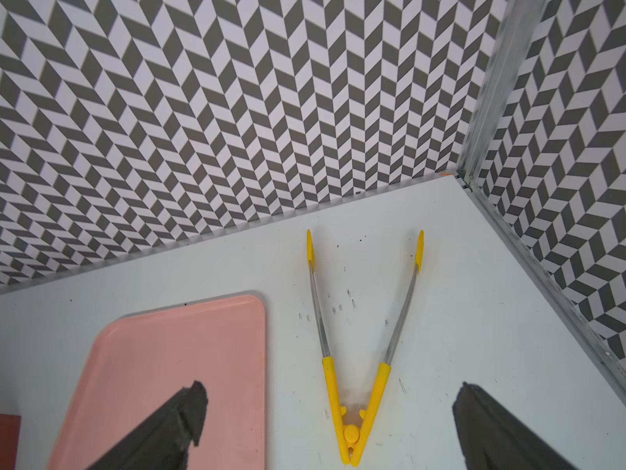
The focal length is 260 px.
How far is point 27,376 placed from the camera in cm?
39.0

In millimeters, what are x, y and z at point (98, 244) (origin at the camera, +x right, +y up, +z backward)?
(-418, -18, -499)

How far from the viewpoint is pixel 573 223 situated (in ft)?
1.241

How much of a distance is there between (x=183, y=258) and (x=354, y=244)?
32.1cm

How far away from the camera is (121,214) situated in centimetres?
46.2

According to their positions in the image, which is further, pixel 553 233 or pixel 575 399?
pixel 553 233

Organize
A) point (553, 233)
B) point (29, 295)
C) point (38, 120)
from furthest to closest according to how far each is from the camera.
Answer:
point (29, 295) > point (553, 233) > point (38, 120)

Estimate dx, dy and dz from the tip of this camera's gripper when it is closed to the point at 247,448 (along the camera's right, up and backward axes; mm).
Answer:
(-80, -182, -208)

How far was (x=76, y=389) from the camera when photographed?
0.360 meters

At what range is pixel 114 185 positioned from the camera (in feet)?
1.386

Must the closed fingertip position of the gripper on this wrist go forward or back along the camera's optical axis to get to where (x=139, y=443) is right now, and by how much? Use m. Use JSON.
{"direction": "back", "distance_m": 0.027}

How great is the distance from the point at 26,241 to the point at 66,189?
0.155 m

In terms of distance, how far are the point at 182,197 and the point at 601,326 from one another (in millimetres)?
662

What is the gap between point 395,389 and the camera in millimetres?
324

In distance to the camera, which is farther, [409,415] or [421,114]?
[421,114]

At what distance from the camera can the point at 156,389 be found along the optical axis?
1.159 ft

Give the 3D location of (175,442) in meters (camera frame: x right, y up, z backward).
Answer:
(-0.043, -0.060, -0.078)

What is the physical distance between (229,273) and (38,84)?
0.326m

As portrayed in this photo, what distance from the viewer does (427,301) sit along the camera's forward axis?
386 millimetres

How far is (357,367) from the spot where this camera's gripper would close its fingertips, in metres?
0.278

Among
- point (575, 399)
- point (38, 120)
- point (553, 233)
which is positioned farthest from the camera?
point (553, 233)

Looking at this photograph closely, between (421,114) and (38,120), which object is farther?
(421,114)

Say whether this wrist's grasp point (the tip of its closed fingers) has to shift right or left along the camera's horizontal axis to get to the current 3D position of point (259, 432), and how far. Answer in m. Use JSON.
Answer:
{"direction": "left", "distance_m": 0.068}

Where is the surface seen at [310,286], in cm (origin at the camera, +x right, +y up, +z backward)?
(-0.4, -7.4, -39.8)

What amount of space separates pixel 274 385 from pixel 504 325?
12.43 inches

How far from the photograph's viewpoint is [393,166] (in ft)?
1.673

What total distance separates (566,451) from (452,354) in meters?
0.128
